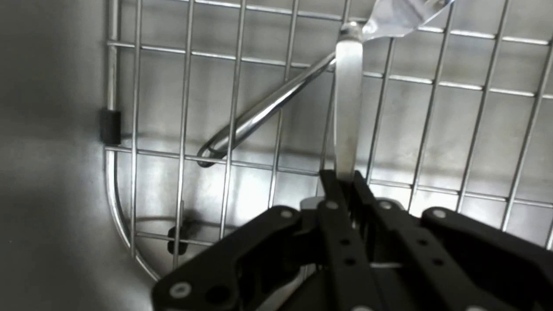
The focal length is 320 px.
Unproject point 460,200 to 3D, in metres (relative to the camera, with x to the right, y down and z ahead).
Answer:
(0.109, 0.027, 0.189)

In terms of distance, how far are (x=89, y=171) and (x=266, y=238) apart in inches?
5.33

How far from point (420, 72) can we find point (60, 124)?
200 millimetres

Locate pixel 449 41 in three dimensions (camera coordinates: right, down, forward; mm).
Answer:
(100, -66, 186)

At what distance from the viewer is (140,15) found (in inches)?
6.83

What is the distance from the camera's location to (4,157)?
5.54 inches

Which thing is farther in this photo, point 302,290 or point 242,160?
point 242,160

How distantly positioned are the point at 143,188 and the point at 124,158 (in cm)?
2.3

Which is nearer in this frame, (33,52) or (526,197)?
(33,52)

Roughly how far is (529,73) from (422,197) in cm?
9.4

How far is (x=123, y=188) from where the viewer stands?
203 mm

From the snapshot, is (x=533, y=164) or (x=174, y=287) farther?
(x=533, y=164)

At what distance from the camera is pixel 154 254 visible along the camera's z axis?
21.0 cm

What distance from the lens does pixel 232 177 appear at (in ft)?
0.677

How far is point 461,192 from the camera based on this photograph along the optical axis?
0.187 metres

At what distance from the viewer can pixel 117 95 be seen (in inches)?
7.45

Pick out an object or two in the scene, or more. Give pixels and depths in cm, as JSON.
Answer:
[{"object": "sink", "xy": [49, 173], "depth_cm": 16.4}]

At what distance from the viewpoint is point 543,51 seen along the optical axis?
18.4 centimetres
